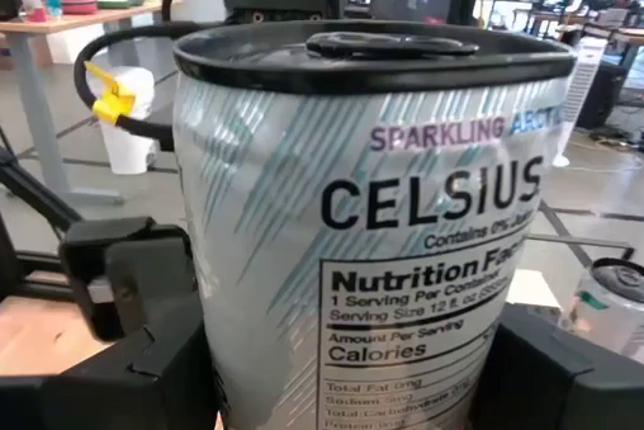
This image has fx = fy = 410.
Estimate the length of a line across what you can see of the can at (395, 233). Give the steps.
Actual size: about 5.0 cm
Edges: (190, 233), (526, 233)
Size in pixels = 526 - 190 = 336 px
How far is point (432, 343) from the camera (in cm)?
6.0
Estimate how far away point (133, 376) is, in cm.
5.8
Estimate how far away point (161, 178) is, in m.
2.629
